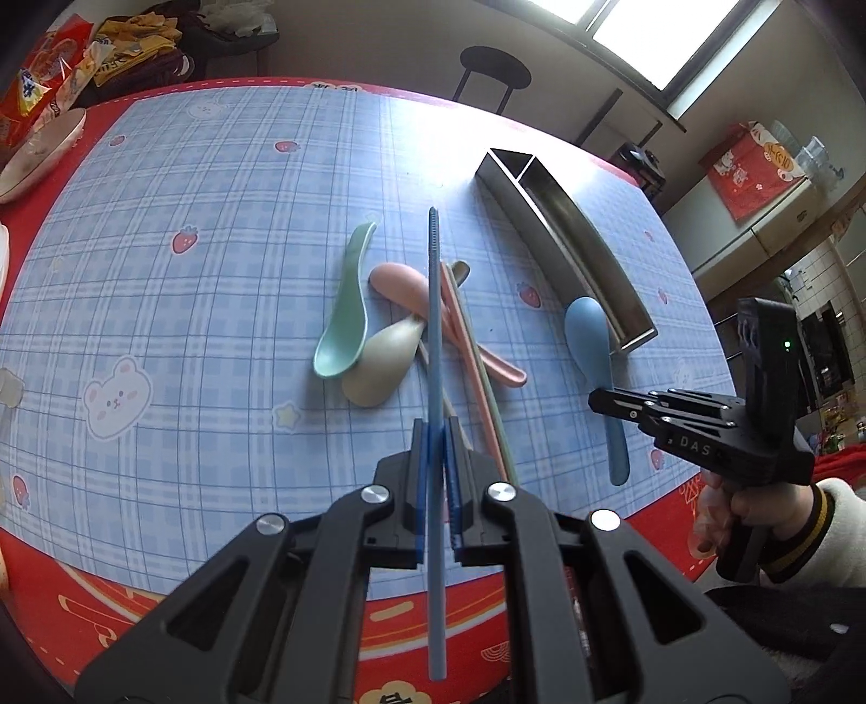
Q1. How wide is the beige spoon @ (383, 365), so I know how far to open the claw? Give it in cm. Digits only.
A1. 3.5

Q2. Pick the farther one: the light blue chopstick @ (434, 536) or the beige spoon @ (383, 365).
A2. beige spoon

